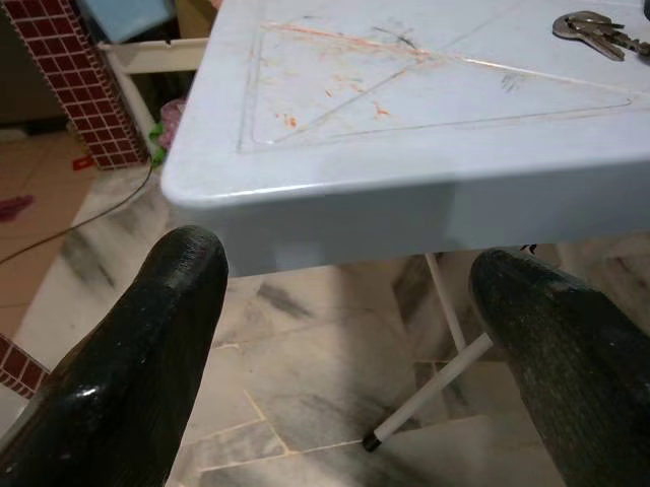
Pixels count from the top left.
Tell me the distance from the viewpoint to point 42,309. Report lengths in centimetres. 106.4cm or so.
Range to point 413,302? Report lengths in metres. Point 413,302 sits about 0.994m away.
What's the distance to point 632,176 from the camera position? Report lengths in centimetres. Depth: 15.7cm.
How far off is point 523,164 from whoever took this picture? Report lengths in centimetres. That's 15.3cm.
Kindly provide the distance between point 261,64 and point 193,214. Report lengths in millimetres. approx 115mm
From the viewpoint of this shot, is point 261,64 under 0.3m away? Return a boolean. True
